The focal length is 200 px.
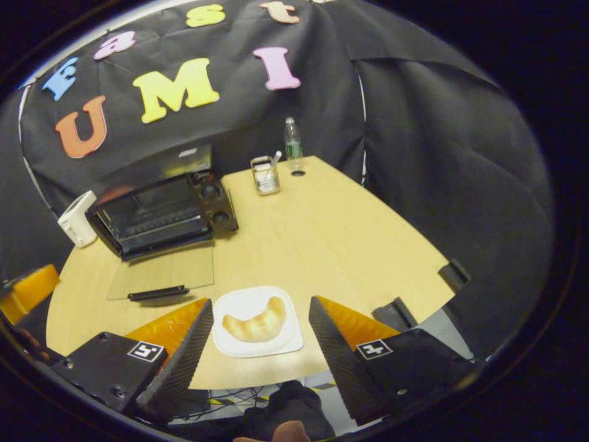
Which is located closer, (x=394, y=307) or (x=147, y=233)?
(x=394, y=307)

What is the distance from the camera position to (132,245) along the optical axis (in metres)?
0.35

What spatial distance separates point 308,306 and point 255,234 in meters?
0.23

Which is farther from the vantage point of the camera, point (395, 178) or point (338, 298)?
point (395, 178)

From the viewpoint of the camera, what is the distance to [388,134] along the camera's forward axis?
2.760 feet

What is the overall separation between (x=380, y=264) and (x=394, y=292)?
72mm

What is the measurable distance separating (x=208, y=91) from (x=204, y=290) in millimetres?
848

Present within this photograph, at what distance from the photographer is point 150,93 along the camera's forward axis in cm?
48.5

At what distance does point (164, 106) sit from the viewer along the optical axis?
0.56 meters

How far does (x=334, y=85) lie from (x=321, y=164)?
54.3 centimetres

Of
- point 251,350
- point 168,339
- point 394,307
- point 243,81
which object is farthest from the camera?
point 243,81

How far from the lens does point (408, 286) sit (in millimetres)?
291

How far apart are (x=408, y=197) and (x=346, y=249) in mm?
744

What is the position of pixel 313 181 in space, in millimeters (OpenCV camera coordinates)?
(66, -146, 635)

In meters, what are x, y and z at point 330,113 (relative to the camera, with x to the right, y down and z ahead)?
(0.212, -0.618, 0.863)

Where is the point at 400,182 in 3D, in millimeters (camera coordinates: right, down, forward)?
(571, -230, 910)

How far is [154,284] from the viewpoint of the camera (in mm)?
308

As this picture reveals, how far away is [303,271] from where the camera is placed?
1.130ft

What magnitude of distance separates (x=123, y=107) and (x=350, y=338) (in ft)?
3.41

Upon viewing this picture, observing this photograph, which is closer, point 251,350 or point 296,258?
point 251,350

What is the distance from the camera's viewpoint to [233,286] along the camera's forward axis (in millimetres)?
319

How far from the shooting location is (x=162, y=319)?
8.7 centimetres

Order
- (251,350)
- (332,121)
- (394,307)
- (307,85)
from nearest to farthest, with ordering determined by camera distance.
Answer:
(251,350) → (394,307) → (307,85) → (332,121)
